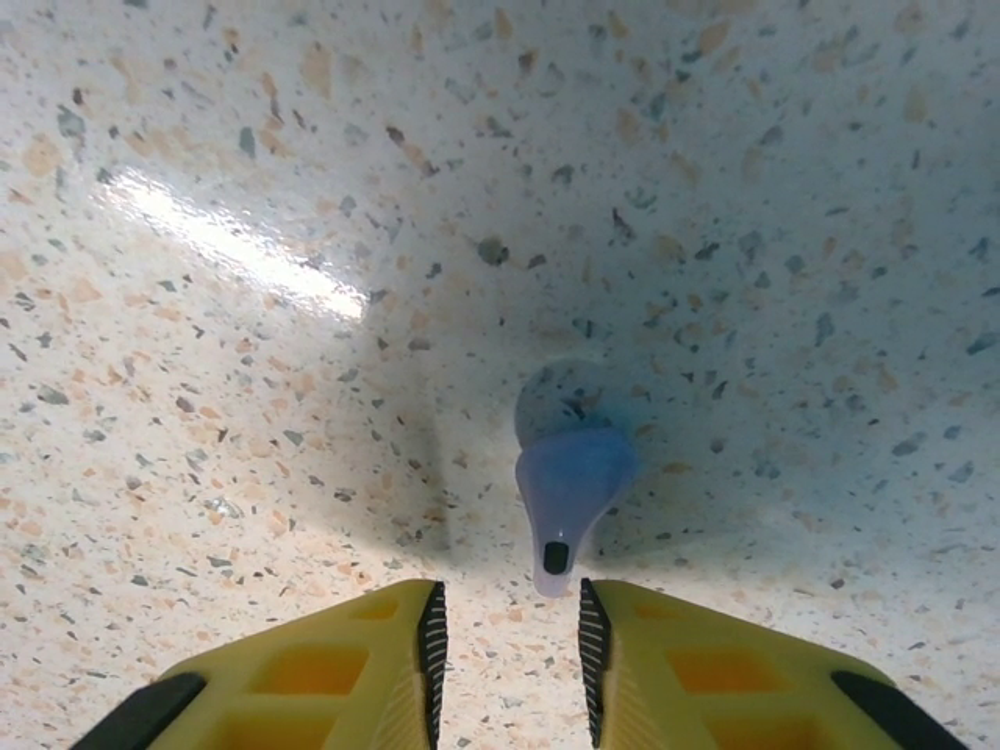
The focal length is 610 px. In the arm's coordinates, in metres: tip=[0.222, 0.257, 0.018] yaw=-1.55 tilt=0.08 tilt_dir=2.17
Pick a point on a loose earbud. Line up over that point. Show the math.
Loose earbud: pixel (574, 483)
Going straight down, the gripper lands at: (514, 567)
Gap right in the image ≈ 0.008 m
Gap up in the image ≈ 0.025 m
Image right, in the arm's axes = (cos(yaw), sin(yaw)) = (cos(-1.55), sin(-1.55)) = (0.021, -1.000)
Image up, in the arm's axes = (-sin(yaw), cos(yaw)) = (1.000, 0.021)
Move = gap right × image right + gap up × image up = 0.008 × (0.021, -1.000) + 0.025 × (1.000, 0.021) = (0.025, -0.007) m
Goal = tip + move = (0.222, 0.257) + (0.025, -0.007) = (0.247, 0.250) m
Length of the move = √(0.025² + (-0.007)²) = 0.026 m
Already lined up (within 0.02 m)? 0.026 ≥ 0.02, so no
